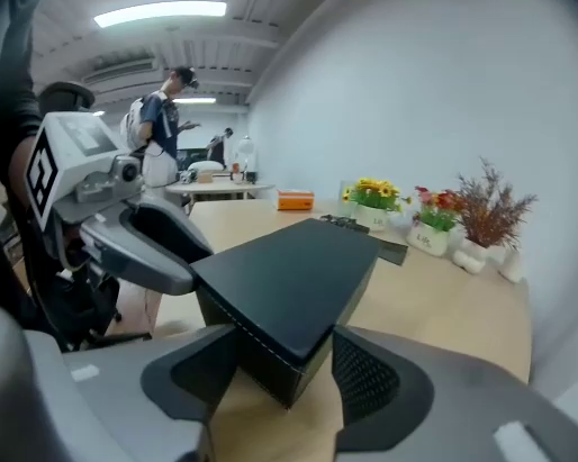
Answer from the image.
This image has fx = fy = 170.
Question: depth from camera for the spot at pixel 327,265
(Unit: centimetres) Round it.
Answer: I'd say 13 centimetres.

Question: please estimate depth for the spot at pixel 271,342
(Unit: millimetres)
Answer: 78 millimetres, roughly.

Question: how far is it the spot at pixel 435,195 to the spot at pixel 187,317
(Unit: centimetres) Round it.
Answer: Straight line: 63 centimetres.

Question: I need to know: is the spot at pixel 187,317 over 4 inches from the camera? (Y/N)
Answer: Y

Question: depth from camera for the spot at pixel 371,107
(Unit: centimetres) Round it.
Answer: 92 centimetres or so.

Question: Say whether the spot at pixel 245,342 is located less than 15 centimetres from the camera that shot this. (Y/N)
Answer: Y

